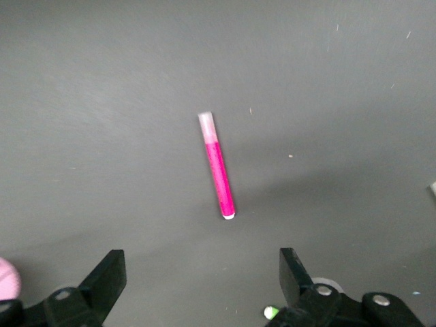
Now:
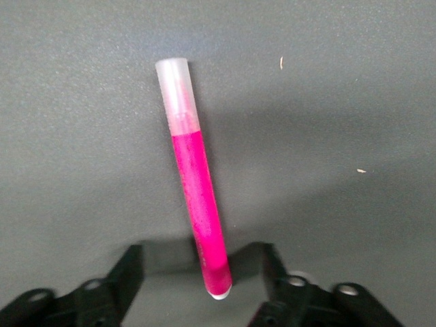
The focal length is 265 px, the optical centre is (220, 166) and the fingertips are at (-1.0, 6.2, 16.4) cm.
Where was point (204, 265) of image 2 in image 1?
[221, 203]
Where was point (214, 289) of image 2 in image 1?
[226, 211]
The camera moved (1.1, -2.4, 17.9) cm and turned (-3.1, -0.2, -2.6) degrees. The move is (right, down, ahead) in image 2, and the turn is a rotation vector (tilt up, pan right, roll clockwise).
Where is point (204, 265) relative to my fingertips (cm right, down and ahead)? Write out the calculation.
In image 1: (221, 203)
Lens distortion: small
With the camera's turn undone = (221, 203) rotated by (3.1, 0.2, 2.6) degrees = (221, 189)
Parallax in y = 189 - 265 = -76 px
Pixels from centre = 189 - 166 = 23 px
Depth = (focal length * move down - pixels from centre * move ahead) / parallax = (265 * (-2.4) - 23 * 17.9) / (-76) = (-636 - 411.7) / (-76) = -1047.7 / (-76) = 13.8 cm
Right of the camera = (x - centre x) * depth / focal length = (204 - 220) * 13.8 / 265 = -0.8 cm
Down from the camera = (y - centre y) * depth / focal length = (265 - 166) * 13.8 / 265 = 5.2 cm
Offset = (right, down, depth) - fingertips = (-0.8, 5.2, 13.8) - (-1.0, 6.2, 16.4) = (0.2, -1.0, -2.6) cm
Between the fingers? maybe
